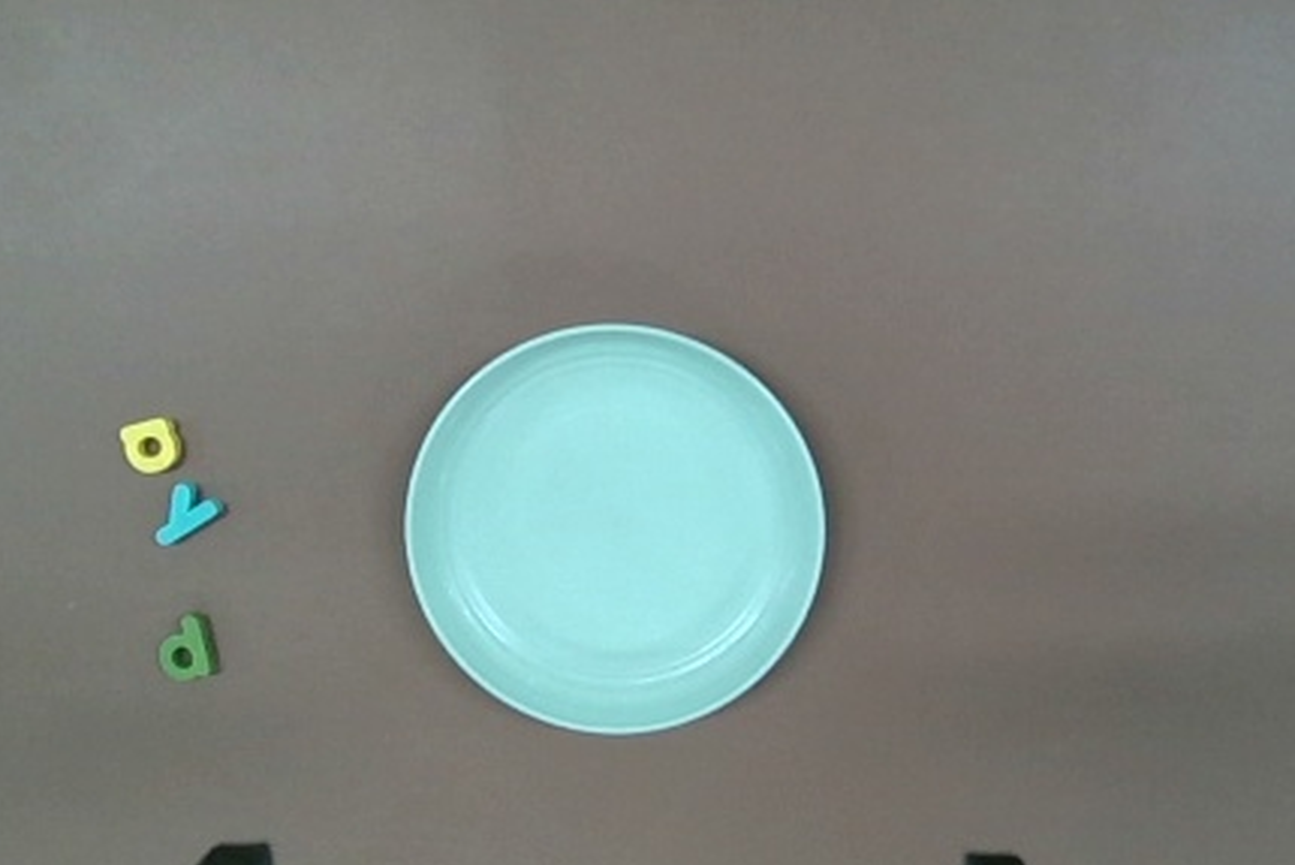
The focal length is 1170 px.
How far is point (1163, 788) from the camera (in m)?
0.595
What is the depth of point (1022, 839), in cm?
60.0
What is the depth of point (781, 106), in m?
0.544
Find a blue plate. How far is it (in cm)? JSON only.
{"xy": [615, 510], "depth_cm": 57.1}
